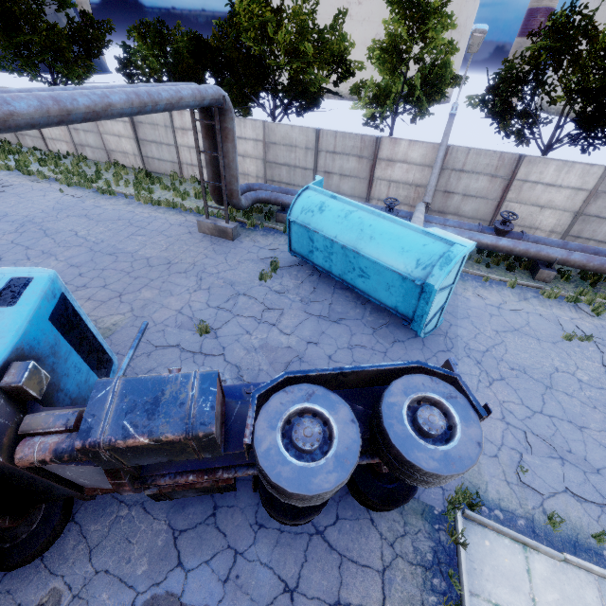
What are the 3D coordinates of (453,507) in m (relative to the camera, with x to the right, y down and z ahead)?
(2.68, 3.66, 5.41)

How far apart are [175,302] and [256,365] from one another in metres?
3.67

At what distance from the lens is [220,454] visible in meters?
3.77

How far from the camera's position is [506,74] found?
1326 cm

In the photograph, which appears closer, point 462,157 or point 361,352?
point 361,352

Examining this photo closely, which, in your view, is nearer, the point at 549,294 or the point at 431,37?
the point at 549,294

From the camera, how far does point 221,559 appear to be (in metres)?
4.72

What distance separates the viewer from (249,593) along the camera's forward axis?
4.44 m

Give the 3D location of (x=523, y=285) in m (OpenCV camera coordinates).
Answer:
(8.32, -0.66, 11.45)

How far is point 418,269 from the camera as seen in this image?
25.1 feet

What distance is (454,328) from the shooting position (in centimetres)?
933

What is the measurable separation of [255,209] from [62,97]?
31.5 ft

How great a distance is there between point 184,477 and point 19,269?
4.16 metres

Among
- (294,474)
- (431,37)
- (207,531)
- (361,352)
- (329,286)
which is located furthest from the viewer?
(431,37)

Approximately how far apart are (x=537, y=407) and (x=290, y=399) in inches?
269

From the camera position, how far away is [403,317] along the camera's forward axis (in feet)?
27.9

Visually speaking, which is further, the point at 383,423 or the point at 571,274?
the point at 571,274

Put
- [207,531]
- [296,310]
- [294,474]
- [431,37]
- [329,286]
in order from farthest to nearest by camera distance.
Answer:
[431,37] → [329,286] → [296,310] → [207,531] → [294,474]

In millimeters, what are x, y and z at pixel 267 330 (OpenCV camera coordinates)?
(-1025, 807, 8750)

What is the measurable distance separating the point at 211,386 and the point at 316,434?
1357mm

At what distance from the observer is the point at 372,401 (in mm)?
4559

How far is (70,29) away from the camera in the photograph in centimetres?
2056

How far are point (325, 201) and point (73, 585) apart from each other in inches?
395
